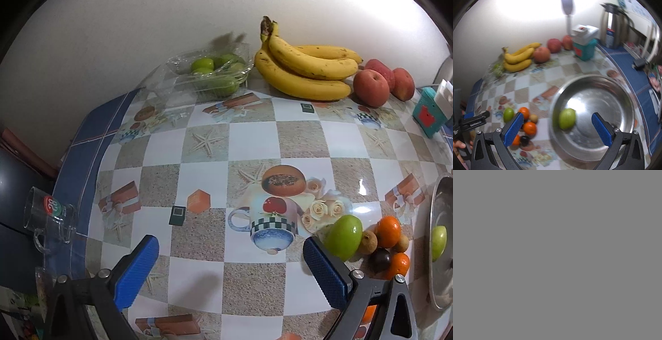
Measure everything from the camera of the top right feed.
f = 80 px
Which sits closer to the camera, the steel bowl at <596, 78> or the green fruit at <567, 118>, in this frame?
The green fruit.
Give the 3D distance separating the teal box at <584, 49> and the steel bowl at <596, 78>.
Roughly 118 mm.
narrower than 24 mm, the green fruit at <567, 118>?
Nope.
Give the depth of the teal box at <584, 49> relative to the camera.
Roughly 249 mm.
